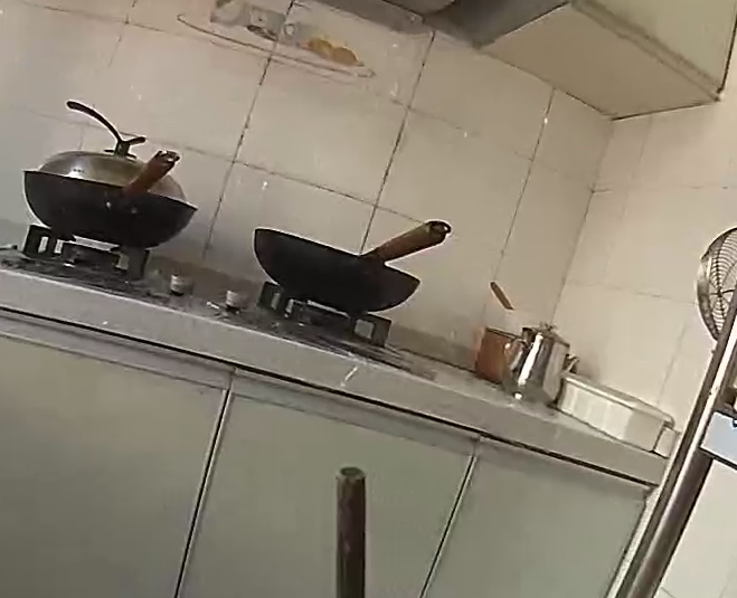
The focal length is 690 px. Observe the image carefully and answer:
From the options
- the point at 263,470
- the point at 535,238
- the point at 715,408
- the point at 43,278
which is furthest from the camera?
the point at 535,238

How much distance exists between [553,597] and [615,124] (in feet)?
3.90

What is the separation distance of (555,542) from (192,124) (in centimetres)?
111.2

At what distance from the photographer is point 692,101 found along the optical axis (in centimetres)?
137.1

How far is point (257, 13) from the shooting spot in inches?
57.05

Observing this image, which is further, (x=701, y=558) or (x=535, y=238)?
(x=535, y=238)

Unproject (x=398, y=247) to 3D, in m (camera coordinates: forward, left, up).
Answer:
(1.046, -0.045, 0.079)

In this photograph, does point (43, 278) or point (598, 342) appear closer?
point (43, 278)

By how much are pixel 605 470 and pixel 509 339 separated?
382mm

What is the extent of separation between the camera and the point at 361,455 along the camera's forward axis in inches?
39.55

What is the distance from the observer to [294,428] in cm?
97.5

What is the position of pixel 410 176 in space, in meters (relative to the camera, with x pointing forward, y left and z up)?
(1.573, -0.096, 0.287)

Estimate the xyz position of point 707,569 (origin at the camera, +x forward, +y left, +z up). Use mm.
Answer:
(957, -558, -405)

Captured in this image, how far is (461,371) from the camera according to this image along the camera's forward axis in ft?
4.89

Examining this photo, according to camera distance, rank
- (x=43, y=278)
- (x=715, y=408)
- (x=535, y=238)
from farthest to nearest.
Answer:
(x=535, y=238), (x=43, y=278), (x=715, y=408)

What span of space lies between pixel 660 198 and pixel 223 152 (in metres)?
0.94

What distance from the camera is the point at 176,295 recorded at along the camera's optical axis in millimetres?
1053

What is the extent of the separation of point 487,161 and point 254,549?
1.06 metres

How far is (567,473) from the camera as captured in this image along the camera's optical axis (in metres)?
1.10

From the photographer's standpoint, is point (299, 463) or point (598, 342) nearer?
point (299, 463)

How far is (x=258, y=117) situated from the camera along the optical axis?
1.47 meters

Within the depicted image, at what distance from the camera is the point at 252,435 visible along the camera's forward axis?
959 mm

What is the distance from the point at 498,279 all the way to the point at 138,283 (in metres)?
0.87
